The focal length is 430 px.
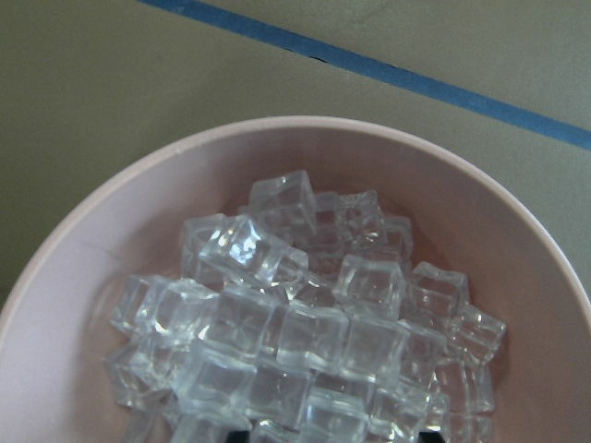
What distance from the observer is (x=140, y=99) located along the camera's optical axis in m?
0.225

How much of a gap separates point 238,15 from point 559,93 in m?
0.182

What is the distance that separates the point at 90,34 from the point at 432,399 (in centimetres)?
24.3

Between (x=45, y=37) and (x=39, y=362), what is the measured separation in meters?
0.168

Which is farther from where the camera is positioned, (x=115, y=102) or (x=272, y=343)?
(x=115, y=102)

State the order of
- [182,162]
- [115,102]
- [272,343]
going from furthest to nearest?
[115,102] > [272,343] > [182,162]

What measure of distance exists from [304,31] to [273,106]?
0.143ft

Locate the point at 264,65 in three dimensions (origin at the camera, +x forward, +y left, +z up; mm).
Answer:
(228, 17, 83)

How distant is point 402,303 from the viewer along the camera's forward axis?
0.613 feet

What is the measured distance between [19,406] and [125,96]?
152 millimetres

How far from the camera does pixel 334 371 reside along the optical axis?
0.554ft

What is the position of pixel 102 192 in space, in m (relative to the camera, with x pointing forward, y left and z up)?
(0.129, 0.058, 0.008)

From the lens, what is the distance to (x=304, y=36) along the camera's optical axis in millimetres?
229

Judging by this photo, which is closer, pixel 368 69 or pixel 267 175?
pixel 267 175

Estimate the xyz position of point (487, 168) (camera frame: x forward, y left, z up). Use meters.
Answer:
(0.236, -0.105, 0.029)

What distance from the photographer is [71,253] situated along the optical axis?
138 millimetres

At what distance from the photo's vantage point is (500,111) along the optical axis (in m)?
0.236

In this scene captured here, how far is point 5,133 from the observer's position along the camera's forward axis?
221 millimetres

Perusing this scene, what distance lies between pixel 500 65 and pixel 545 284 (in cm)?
14.2

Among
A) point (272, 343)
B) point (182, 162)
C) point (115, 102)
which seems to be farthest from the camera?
point (115, 102)

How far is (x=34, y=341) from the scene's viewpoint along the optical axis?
14.2 centimetres

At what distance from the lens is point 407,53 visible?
233 mm

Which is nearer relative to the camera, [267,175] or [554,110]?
[267,175]
